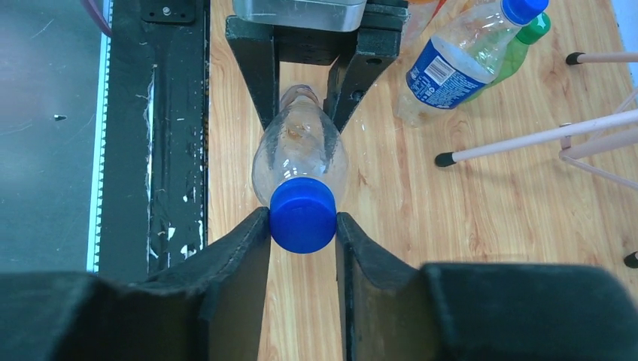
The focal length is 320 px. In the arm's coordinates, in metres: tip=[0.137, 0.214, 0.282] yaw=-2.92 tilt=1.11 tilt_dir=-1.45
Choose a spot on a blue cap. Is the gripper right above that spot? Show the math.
Blue cap: pixel (303, 214)
Going straight down, the gripper lands at: (302, 217)
Error right in the picture ~ -0.002 m
Error up in the picture ~ -0.001 m
Picture right, in the arm's axes = (cos(yaw), sin(yaw)) = (cos(-2.92), sin(-2.92)) = (-0.976, -0.220)
Picture up, in the arm's axes = (-sin(yaw), cos(yaw)) = (0.220, -0.976)
Move = error right * picture right + error up * picture up = -0.002 * (-0.976, -0.220) + (-0.001) * (0.220, -0.976) = (0.002, 0.001) m
New position = tip + move = (0.137, 0.214) + (0.002, 0.001) = (0.139, 0.215) m
Distance to move = sqrt(0.002**2 + 0.001**2) = 0.002 m
Lined up (within 0.02 m)? 0.002 < 0.02, so yes
